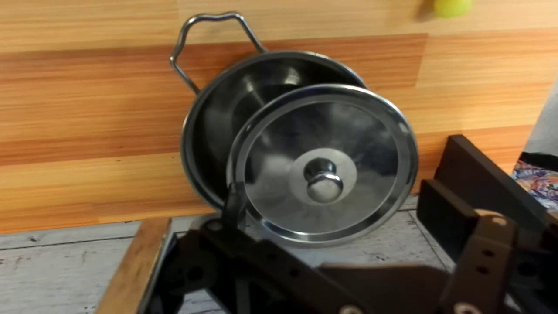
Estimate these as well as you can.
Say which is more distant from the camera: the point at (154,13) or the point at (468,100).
The point at (468,100)
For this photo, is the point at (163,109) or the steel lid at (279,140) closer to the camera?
The steel lid at (279,140)
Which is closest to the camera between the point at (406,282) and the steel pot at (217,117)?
The point at (406,282)
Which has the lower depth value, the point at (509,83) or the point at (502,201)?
The point at (502,201)
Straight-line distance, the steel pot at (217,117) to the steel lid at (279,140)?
1.4 inches
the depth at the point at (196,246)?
4.4 inches
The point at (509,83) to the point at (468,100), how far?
1.0 inches
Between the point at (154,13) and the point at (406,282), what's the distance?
5.9 inches
